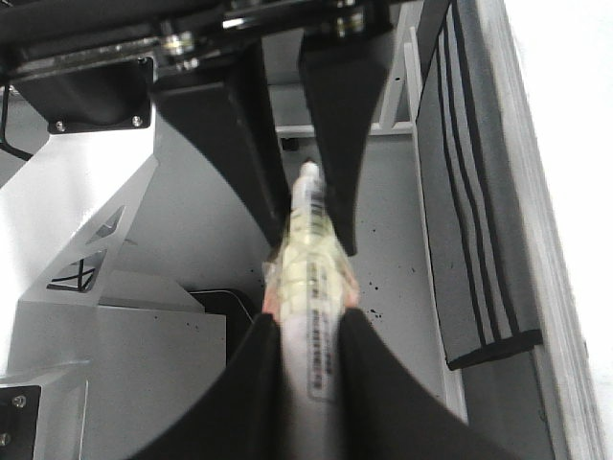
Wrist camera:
- Tell me the distance from the viewpoint to the spot at pixel x=1, y=363.
[a] 137.1 cm
[b] 23.1 cm
[c] 41.8 cm
[d] 75.7 cm
- [c] 41.8 cm
- What distance is the spot at pixel x=322, y=403 from the camera at?
[a] 16.3 cm
[b] 9.0 cm
- [b] 9.0 cm
- Distance of the spot at pixel x=206, y=276 from the lens?
[a] 200.6 cm
[b] 115.4 cm
- [b] 115.4 cm
- Looking from the camera, how much further away is the spot at pixel x=156, y=155 than the spot at pixel x=308, y=389?
[a] 91.5 cm
[b] 35.2 cm
[c] 56.8 cm
- [b] 35.2 cm
- From where the camera sits, does the spot at pixel x=56, y=181 lie nearer than the spot at pixel x=180, y=219?
[a] No
[b] Yes
- [b] Yes
